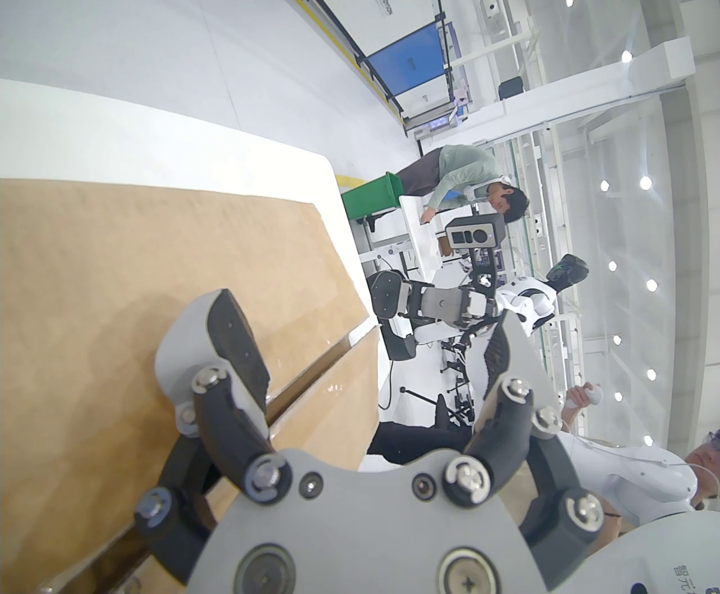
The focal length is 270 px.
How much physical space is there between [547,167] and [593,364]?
4.061 meters

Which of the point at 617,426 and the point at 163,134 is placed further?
the point at 617,426

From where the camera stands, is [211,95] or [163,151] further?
[211,95]

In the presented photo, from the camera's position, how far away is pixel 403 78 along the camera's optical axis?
12.535 feet

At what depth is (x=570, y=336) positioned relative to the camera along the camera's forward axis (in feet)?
17.327

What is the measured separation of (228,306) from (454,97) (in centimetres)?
575.4

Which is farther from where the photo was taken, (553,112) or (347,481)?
(553,112)

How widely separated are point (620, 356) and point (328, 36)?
6.962 m

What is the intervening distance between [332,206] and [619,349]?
677.4cm

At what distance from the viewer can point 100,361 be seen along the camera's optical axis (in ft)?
0.261

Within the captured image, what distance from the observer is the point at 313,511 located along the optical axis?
0.051 meters

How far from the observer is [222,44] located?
125.3 cm

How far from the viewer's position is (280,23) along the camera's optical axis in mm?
1778

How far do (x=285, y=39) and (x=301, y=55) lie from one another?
0.642 ft

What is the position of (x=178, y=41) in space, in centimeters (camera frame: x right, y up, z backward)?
(-79.3, 106.9, -102.5)

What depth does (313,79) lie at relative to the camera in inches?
82.04

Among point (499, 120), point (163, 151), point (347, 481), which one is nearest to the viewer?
point (347, 481)

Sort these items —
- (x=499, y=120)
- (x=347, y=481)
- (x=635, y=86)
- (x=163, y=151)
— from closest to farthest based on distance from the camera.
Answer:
(x=347, y=481) → (x=163, y=151) → (x=635, y=86) → (x=499, y=120)

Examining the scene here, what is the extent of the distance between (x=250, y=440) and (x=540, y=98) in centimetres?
561.0

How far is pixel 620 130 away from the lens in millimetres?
3907

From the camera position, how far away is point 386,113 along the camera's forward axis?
3990 mm

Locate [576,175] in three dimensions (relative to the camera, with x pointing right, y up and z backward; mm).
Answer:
(3913, 2286, -4831)

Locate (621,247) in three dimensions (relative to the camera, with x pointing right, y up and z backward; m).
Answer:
(4.547, 0.890, -4.563)
